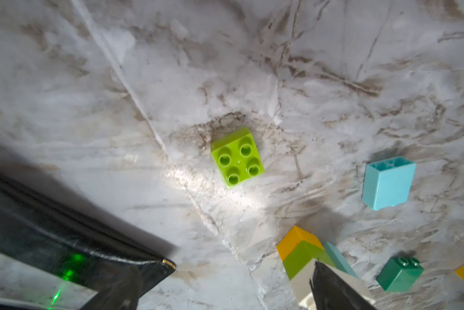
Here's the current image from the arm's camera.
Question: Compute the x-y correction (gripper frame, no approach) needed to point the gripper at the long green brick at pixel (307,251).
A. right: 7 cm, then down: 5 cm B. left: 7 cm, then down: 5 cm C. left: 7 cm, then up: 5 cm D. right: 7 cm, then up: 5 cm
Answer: A.

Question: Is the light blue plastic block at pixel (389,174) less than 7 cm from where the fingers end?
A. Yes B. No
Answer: B.

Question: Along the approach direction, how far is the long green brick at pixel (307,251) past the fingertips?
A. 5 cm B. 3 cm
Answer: A.

